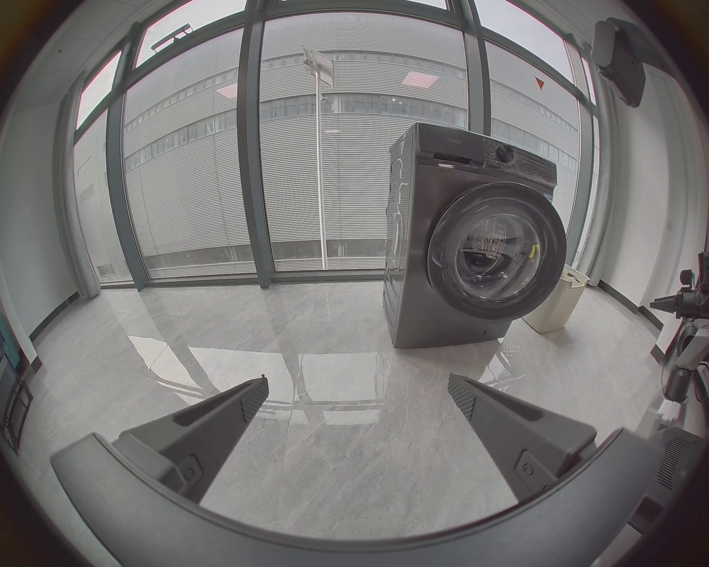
1. How far is the spot at pixel 249,138 beyond the machine at 473,243 as seen from the camera? Measure in centimeters. A rough figure will do. Just the number.
27
2. How far away does the spot at pixel 445,216 sit from the point where this was shot? Measure in centimeters. A rough figure will do. Just the number.
50
3. Need to know if the spot at pixel 410,216 is further from the camera than the spot at pixel 369,311.
No.
4. Estimate depth: the spot at pixel 407,153. Measure in centimeters. A rough figure will do. Just the number.
51
5. Camera distance of the spot at pixel 509,383? Measure in centimeters. A rough figure will do. Just the number.
58
